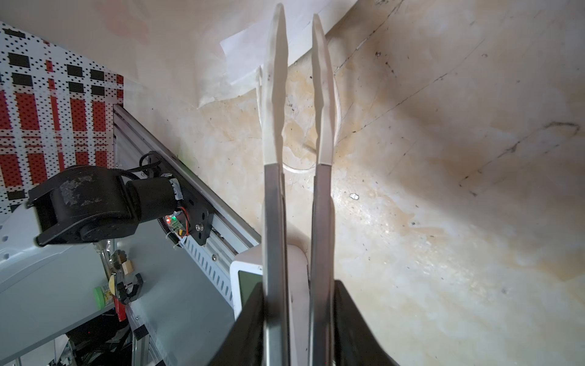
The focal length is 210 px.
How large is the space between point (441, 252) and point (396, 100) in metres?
0.110

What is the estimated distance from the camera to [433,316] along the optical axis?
15.9 centimetres

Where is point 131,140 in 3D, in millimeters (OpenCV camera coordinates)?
(-359, -80, 447)

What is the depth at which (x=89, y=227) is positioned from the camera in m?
0.228

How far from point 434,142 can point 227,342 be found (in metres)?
0.159

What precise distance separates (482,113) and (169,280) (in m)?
0.546

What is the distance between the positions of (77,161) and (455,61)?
0.709 meters

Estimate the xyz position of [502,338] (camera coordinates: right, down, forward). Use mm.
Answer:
(138, 100, 137)

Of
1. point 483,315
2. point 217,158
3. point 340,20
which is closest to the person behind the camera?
point 483,315

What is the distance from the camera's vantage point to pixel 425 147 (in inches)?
5.78

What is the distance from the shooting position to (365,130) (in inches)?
6.64

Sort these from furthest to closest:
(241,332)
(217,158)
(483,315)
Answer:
(217,158)
(483,315)
(241,332)

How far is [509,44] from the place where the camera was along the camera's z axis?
0.117 meters

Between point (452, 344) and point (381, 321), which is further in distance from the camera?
point (381, 321)

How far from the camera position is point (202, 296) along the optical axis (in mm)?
358

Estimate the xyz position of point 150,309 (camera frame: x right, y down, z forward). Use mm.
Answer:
(-376, 314, 528)

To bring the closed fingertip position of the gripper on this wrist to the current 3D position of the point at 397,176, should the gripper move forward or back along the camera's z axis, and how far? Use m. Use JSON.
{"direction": "forward", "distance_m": 0.066}

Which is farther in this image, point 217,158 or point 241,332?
point 217,158

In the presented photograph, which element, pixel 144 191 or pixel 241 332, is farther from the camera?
pixel 144 191

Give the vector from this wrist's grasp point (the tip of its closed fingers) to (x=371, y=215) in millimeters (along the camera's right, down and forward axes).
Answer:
(65, -21, 81)

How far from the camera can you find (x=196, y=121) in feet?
0.993

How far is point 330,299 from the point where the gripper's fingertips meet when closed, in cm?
2.8

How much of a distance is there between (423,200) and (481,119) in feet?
0.195

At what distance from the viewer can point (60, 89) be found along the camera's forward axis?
412mm

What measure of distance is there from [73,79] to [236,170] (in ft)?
1.466

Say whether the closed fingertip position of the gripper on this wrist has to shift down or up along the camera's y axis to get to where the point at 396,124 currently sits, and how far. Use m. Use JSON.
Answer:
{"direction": "up", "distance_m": 0.089}

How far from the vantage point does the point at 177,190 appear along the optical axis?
0.328 metres
